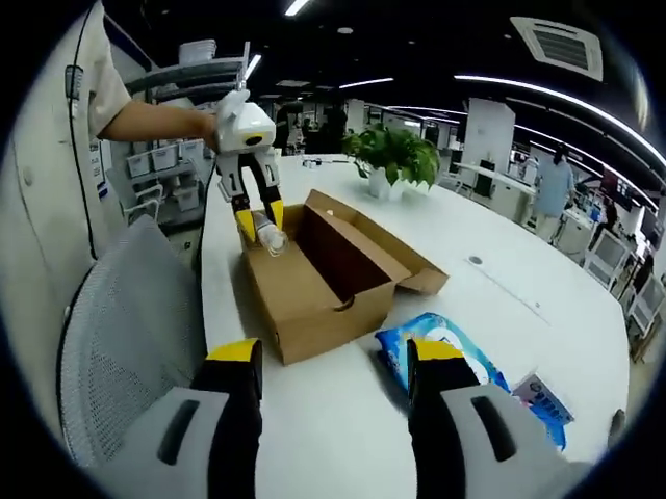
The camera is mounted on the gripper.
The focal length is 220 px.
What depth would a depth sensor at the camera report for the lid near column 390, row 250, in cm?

46.0 centimeters

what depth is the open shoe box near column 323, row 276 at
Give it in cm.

40.2 centimeters

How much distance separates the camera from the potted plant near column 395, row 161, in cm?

69.2 centimeters

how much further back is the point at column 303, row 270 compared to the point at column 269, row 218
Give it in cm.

10.5 centimeters

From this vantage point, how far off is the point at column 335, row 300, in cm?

34.8 centimeters

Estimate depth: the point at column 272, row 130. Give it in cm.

23.5 centimeters

